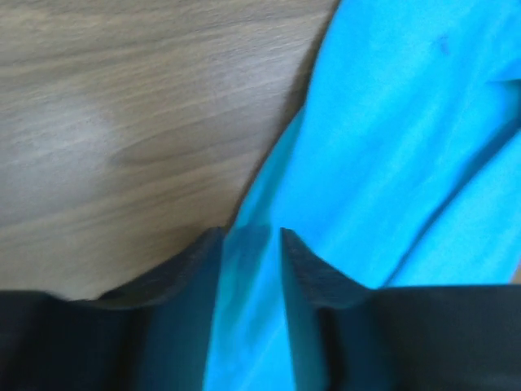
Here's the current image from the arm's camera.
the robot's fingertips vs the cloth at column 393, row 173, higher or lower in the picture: Lower.
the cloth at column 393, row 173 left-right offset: Right: 3.0 inches.
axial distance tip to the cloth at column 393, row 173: 1.5 inches.
